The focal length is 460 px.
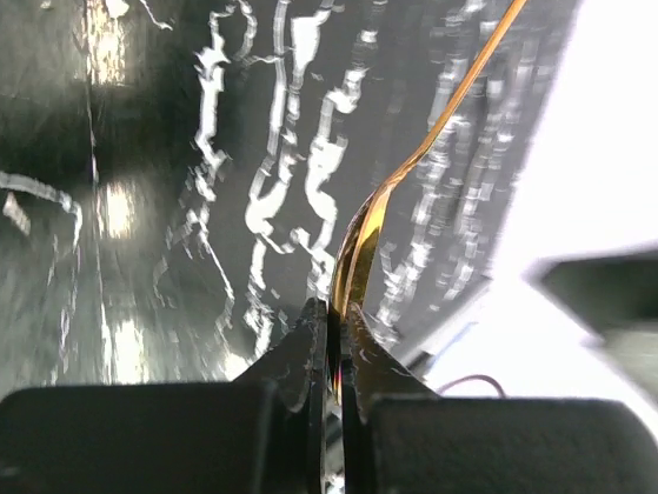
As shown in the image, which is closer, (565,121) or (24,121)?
(24,121)

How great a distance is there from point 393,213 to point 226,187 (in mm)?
157

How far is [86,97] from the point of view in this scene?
13.3 cm

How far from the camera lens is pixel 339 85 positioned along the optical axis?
0.719ft

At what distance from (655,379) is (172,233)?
176mm

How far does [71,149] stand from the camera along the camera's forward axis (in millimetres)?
136

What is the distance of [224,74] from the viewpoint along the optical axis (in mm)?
167

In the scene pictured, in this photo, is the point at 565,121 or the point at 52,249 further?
the point at 565,121

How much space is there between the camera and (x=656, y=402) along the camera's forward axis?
0.484 feet

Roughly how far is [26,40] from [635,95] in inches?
22.64

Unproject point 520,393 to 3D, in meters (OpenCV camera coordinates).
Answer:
(0.303, 0.231, 0.709)

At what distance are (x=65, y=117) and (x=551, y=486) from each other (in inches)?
5.70

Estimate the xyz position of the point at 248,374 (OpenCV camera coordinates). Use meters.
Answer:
(-0.015, 0.024, 0.086)

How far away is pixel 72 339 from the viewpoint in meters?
0.161

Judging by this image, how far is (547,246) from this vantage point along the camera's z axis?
598mm

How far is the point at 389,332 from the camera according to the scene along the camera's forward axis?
16.11 inches

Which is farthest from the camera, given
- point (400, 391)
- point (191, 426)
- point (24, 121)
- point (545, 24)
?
point (545, 24)

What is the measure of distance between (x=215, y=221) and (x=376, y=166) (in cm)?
11.9

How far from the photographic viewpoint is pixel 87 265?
6.08 inches

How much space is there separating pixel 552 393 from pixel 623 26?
502 mm

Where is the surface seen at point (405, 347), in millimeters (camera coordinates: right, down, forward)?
(78, 103, 465)

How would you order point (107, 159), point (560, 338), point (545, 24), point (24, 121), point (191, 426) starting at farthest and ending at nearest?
point (560, 338) > point (545, 24) > point (107, 159) > point (24, 121) > point (191, 426)

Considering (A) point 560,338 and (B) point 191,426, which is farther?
(A) point 560,338
